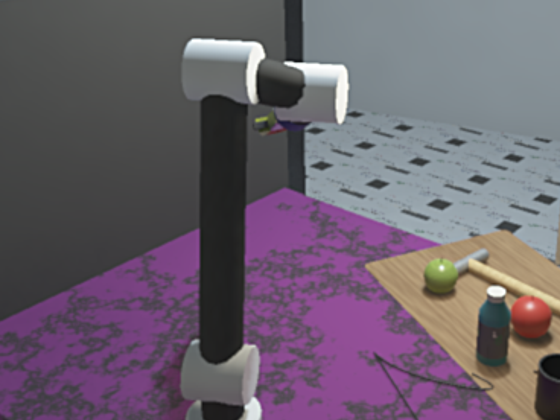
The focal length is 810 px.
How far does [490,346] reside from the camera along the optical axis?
1.349 meters

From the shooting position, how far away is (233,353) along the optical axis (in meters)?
1.192

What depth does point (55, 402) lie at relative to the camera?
1.359 meters

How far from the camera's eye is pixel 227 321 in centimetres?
117.3

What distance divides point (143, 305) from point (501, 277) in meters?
0.682

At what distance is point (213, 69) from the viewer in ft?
3.501

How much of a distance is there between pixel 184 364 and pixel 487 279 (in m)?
0.673

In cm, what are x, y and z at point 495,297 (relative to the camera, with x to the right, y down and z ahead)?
(35.2, 14.5, 132.1)

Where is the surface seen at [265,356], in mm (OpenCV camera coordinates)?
(-21, 246, 1430)

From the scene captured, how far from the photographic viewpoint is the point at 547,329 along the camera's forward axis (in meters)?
1.405

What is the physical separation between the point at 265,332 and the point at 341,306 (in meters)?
0.156

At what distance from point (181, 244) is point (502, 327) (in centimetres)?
75.1

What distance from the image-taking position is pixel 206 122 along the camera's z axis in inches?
43.44

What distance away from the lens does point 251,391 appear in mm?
1229
